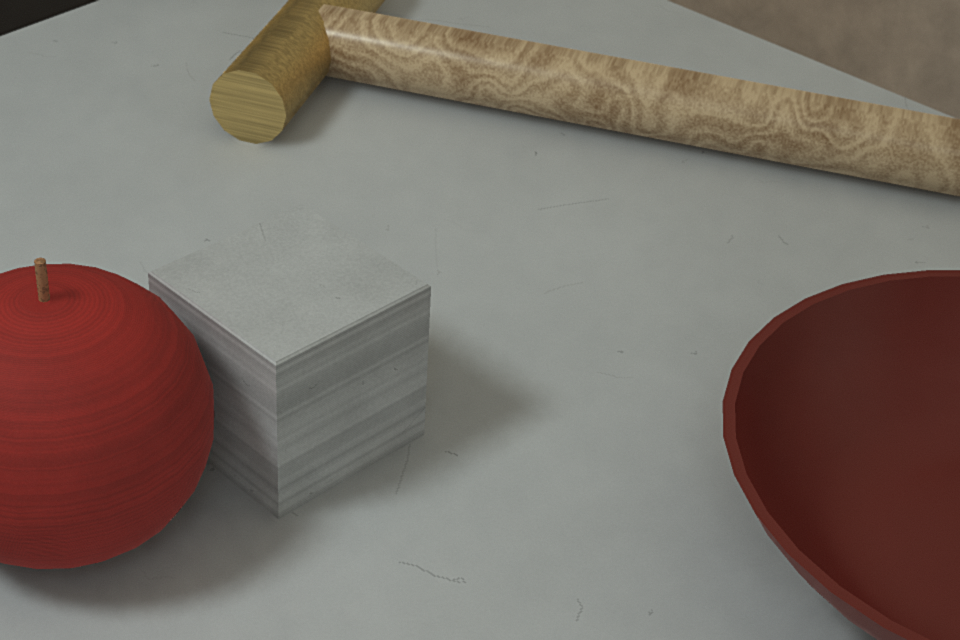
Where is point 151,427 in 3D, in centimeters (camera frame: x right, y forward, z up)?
(-7.2, 37.0, -2.3)

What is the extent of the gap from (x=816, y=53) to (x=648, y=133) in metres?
1.48

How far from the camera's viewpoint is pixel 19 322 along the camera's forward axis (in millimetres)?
368

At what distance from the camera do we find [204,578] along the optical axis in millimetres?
400

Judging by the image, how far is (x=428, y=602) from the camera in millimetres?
398

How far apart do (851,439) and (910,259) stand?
10.7cm

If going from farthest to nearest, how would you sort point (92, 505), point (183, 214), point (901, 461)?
point (183, 214) > point (901, 461) > point (92, 505)

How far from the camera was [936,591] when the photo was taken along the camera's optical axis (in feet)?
1.33

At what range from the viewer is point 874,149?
0.55 metres

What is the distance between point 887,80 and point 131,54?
1.46 m

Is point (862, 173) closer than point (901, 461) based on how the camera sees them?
No

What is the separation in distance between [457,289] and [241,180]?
3.51 inches

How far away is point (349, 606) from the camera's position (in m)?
0.40

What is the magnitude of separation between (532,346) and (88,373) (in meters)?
0.15

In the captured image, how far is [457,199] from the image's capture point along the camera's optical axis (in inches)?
21.34

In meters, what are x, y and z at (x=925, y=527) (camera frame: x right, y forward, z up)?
(0.111, 0.423, -0.052)

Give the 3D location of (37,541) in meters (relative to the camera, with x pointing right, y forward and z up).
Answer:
(-0.096, 0.370, -0.048)

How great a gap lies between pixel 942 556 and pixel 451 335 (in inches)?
5.87

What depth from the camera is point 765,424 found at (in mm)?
421

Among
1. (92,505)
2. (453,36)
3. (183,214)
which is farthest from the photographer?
(453,36)

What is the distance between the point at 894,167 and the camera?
550 millimetres

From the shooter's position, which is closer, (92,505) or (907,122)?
(92,505)
